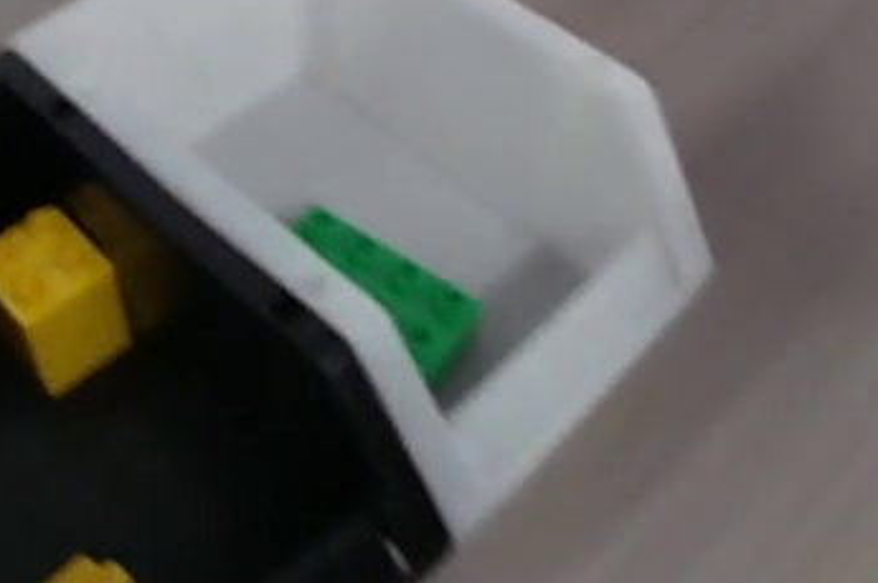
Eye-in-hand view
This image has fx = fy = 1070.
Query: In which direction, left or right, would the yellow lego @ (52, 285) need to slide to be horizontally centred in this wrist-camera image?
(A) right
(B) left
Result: (A)
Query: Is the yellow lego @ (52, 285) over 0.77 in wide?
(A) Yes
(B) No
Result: (A)
